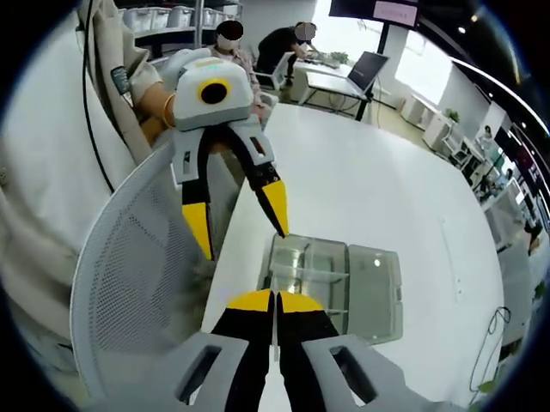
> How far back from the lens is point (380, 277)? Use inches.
9.8 in.
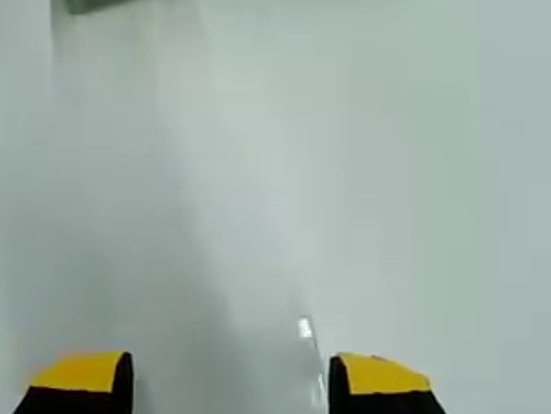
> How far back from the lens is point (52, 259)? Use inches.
5.4 in.
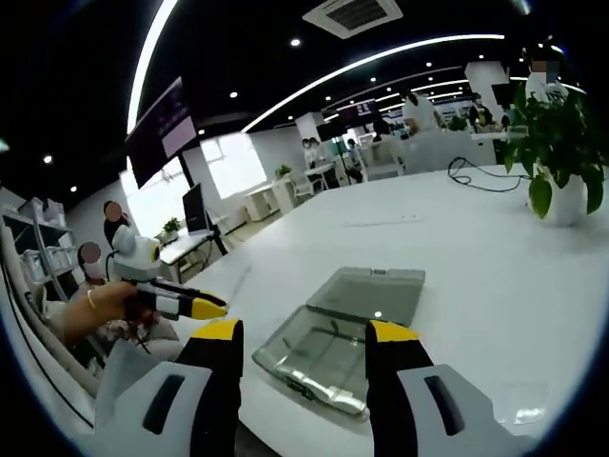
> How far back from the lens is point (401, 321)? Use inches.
8.0 in.
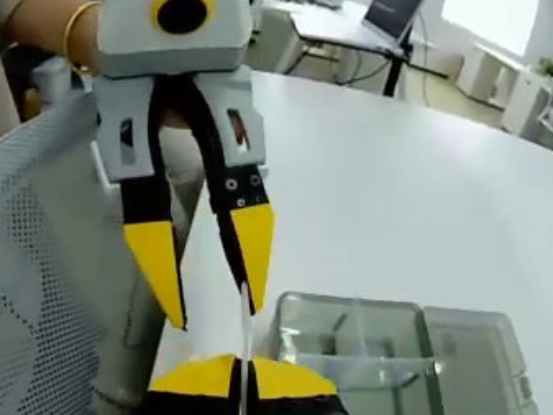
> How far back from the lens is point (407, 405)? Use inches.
8.6 in.
